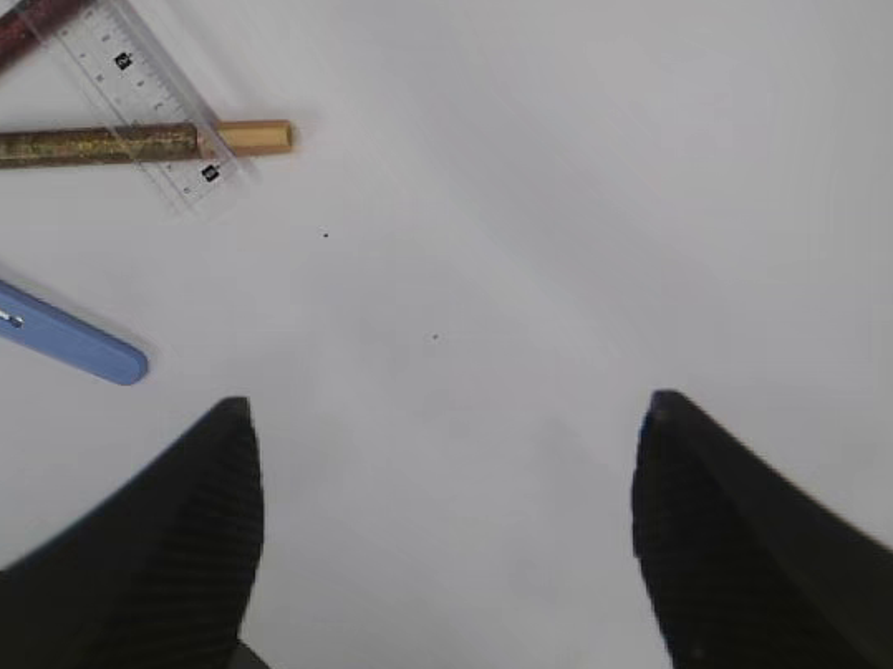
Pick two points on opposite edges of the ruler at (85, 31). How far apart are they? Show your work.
Real size ≈ 3.0 cm
Edges: (59, 52), (125, 2)
Size in pixels = sqrt((125 - 59)^2 + (52 - 2)^2) = 83 px
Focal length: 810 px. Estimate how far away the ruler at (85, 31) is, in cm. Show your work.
Depth = focal length * real size / size in pixels = 810 * 3.0 / 83 = 29.3 cm
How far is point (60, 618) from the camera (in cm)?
6.7
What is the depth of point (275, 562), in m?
0.33
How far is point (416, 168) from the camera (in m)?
0.32
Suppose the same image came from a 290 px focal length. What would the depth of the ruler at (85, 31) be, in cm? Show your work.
Depth = focal length * real size / size in pixels = 290 * 3.0 / 83 = 10.5 cm
